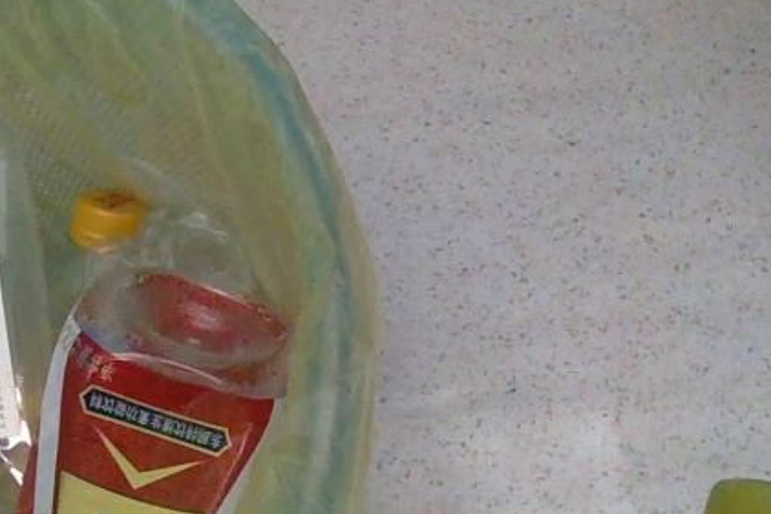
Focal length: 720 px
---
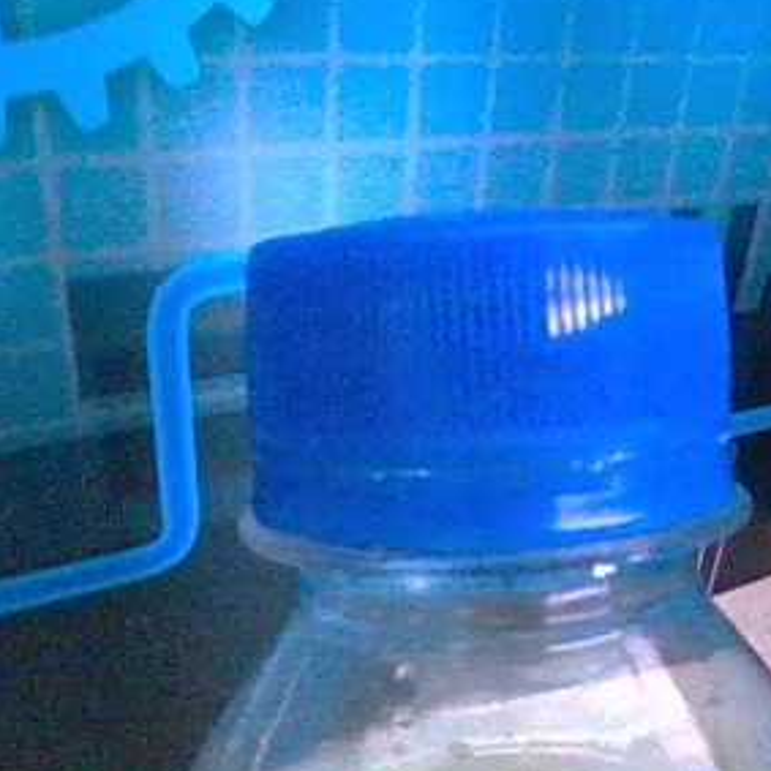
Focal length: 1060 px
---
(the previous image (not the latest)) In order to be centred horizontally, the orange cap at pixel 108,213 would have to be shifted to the right.
